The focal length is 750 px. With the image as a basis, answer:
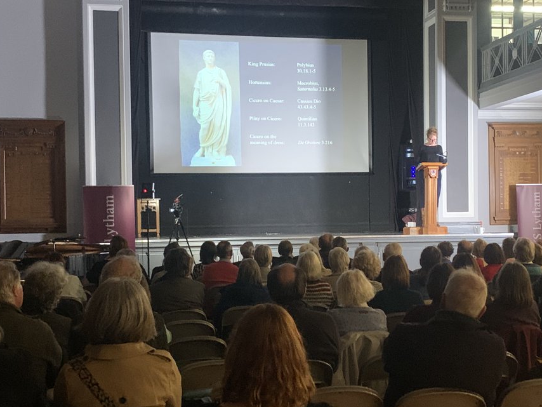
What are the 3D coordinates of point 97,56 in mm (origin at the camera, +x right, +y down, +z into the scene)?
(-2590, -2189, 11455)

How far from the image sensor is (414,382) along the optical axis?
9.82ft

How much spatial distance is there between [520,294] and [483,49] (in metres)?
9.16

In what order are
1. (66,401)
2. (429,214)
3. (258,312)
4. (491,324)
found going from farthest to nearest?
(429,214), (491,324), (66,401), (258,312)

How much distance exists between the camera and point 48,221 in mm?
11552

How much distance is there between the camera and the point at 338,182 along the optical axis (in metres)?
12.9

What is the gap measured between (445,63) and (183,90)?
4.28 m

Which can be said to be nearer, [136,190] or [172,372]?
[172,372]

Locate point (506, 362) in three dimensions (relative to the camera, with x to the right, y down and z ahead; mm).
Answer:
(1113, 749, 3498)

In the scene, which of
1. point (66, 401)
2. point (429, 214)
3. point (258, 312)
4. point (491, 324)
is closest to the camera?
point (258, 312)

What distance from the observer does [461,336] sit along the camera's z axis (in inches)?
118

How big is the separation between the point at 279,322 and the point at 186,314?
2.88 metres

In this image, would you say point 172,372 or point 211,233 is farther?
point 211,233

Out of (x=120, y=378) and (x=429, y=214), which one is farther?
(x=429, y=214)

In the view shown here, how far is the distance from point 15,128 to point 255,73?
3.80m

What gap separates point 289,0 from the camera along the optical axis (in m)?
12.2

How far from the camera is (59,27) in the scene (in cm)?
1160

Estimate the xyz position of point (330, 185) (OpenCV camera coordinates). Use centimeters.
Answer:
(103, -30, 1289)

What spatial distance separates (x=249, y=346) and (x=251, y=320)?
8 cm

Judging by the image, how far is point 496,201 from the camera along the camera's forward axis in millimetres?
12624

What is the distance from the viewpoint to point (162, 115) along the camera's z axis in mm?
12211

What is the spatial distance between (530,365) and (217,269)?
9.37 ft

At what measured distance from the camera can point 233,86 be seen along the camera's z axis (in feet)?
40.3
